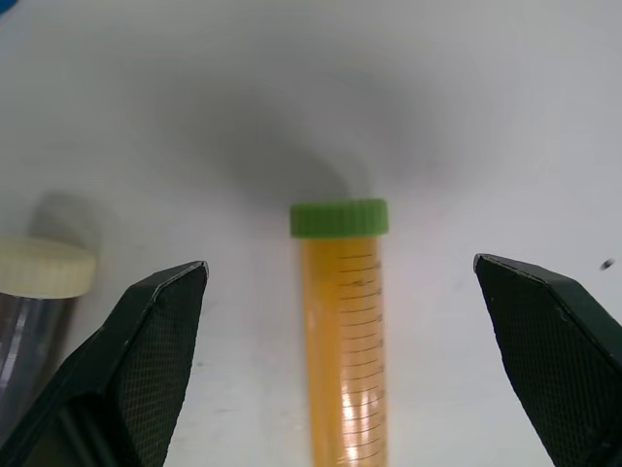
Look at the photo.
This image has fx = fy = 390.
**Question:** How far does point column 565, row 292 lie from the point of view of this shot, in inches? Format: JSON
**Answer:** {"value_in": 2.8}

**Question:** How far does point column 328, row 340 lie from the point of view of this shot, in inches? Format: JSON
**Answer:** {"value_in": 5.1}

**Question:** How far does point column 158, row 432 lie from the point of view of this shot, in inches? Format: JSON
**Answer:** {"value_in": 2.7}

**Question:** How far does point column 48, row 321 lie from the point of view of this shot, in inches? Format: JSON
**Answer:** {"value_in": 5.2}

